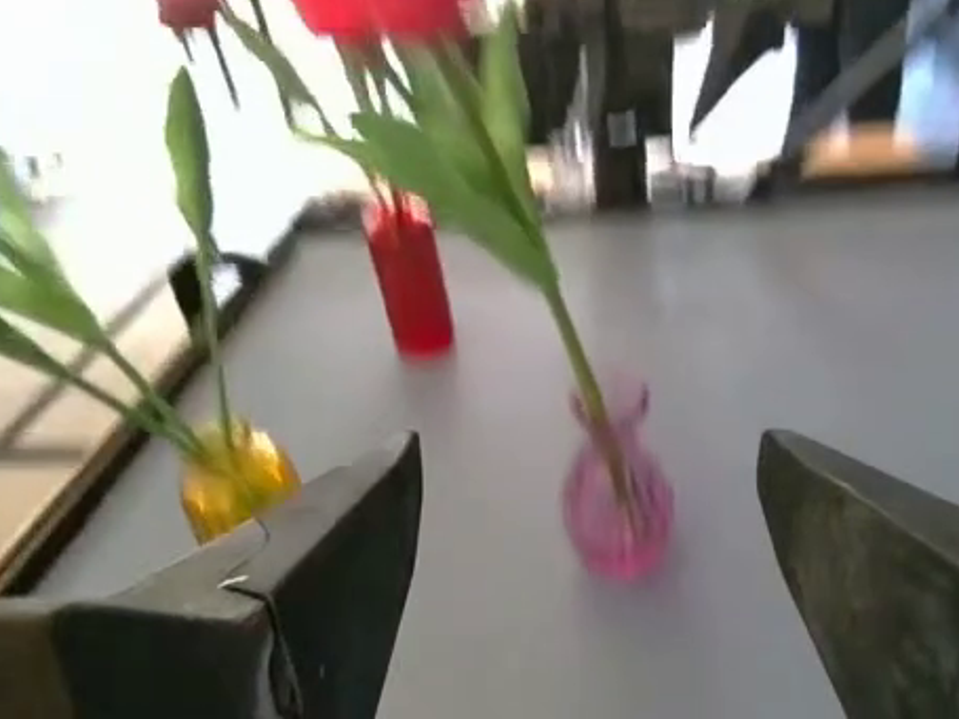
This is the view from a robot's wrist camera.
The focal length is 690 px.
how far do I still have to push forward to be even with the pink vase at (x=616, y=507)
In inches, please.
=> 8.1 inches.
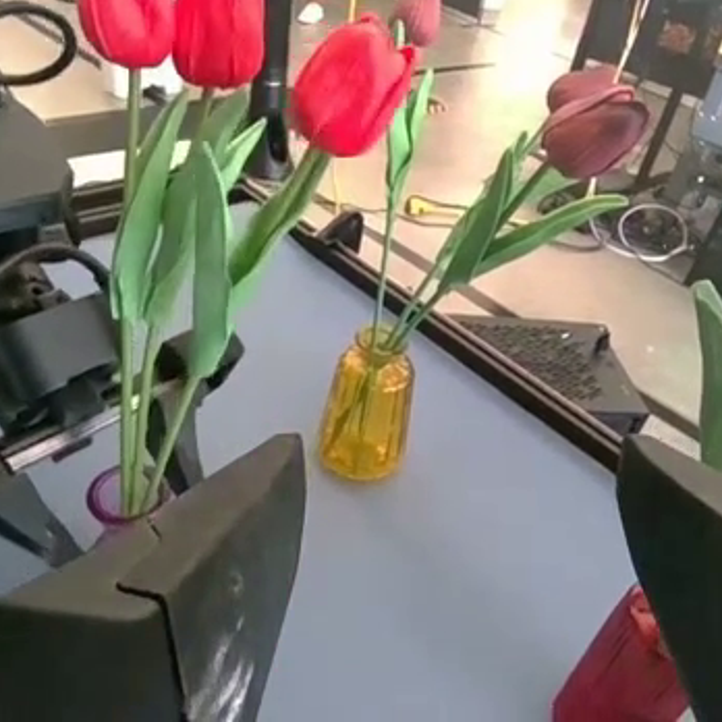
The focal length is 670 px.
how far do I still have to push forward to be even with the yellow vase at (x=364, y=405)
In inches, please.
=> 13.0 inches.
